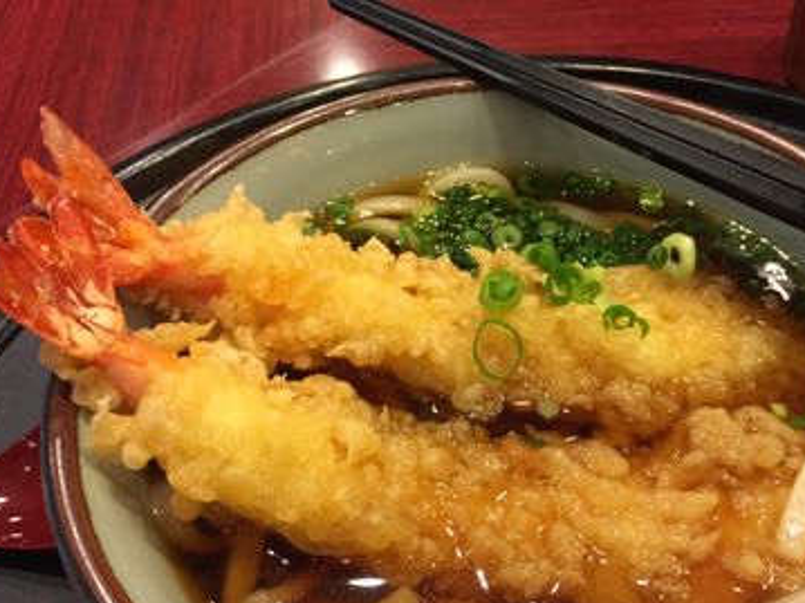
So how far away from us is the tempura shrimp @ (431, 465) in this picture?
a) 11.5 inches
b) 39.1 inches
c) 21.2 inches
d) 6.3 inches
a

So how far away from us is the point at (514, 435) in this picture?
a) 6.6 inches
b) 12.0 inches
b

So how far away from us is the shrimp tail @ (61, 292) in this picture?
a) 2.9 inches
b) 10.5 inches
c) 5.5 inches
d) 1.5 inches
b

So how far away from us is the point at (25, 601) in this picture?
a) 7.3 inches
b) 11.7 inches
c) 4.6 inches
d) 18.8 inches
b

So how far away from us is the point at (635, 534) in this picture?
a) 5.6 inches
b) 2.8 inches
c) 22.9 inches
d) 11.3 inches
d

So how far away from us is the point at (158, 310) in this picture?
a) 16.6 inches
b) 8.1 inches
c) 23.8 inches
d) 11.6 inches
d

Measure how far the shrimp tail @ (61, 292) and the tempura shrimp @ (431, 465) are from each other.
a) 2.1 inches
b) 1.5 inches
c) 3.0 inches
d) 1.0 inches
c

